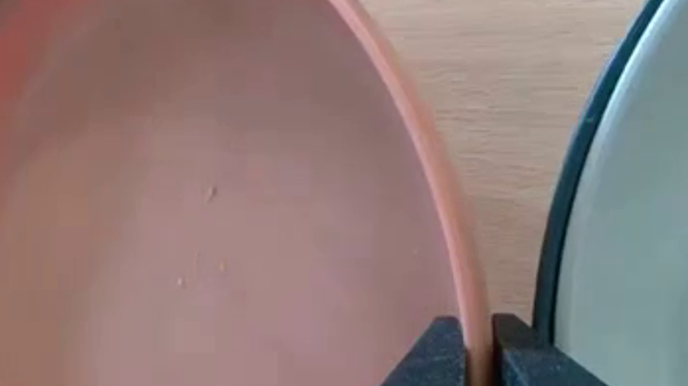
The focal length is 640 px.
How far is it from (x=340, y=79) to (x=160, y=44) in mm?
56

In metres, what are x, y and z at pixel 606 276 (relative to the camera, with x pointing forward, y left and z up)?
(0.101, -0.043, -0.014)

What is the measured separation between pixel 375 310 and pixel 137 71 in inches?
3.50

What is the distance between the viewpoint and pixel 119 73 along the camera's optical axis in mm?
171

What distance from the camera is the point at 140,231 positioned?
173 mm

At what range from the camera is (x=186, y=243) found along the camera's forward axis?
0.16 metres

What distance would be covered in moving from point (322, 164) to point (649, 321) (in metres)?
0.07

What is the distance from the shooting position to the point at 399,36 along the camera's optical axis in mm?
177

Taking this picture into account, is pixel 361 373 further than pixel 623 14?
No

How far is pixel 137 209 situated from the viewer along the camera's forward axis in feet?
0.57

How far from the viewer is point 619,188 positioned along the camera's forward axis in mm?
100

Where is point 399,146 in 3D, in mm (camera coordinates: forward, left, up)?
(117, -10, 8)

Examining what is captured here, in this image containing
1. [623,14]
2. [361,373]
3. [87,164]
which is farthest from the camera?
[87,164]

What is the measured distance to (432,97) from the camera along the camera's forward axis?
0.17 meters

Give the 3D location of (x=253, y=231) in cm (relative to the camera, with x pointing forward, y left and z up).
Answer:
(15.2, 2.1, -0.9)

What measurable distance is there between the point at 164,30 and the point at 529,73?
3.48 inches

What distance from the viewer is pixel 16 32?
6.95 inches

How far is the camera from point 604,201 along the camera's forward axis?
10.0cm

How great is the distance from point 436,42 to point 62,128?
0.343ft

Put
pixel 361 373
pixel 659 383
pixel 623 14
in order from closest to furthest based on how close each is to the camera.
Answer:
pixel 659 383, pixel 361 373, pixel 623 14

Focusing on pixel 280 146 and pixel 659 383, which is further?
pixel 280 146

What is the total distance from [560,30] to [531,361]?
0.10 metres

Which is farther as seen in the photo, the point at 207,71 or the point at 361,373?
the point at 207,71
